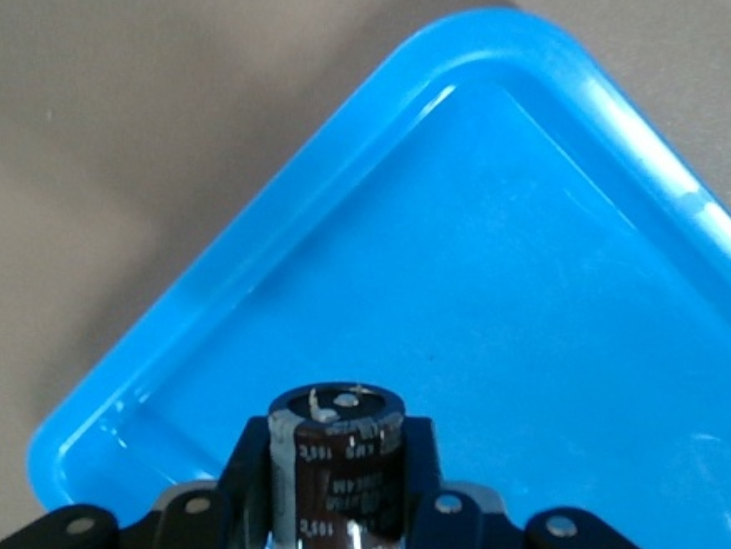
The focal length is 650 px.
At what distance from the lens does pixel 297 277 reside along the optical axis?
0.788 feet

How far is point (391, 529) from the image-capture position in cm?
13.9

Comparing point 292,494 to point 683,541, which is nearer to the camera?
point 292,494

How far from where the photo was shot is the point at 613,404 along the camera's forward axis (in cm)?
25.4

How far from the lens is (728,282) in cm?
19.9

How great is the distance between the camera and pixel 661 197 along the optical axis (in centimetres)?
18.7

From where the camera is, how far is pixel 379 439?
0.135 meters

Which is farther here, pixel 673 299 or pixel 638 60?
pixel 673 299

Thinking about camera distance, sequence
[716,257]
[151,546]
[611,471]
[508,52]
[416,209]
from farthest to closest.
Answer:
[611,471] → [416,209] → [716,257] → [508,52] → [151,546]

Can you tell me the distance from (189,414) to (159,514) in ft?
0.492

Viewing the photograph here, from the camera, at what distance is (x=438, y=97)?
0.208 m

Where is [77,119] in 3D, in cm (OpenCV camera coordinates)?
(-10.0, -5.4, 22.2)

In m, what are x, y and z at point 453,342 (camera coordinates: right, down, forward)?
(0.033, 0.026, 0.247)

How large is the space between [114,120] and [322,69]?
75 mm

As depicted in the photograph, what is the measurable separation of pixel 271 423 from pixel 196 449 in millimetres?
156

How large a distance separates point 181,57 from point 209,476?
0.174m

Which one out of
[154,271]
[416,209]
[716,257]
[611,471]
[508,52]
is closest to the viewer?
[508,52]

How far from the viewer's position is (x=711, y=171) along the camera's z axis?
213 millimetres

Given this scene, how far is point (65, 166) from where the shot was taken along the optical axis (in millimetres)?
230

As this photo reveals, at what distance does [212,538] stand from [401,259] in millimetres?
139

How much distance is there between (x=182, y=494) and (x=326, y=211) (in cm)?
12.1

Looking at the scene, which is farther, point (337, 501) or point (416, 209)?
point (416, 209)

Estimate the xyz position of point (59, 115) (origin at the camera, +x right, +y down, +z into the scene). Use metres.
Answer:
(-0.106, -0.055, 0.222)
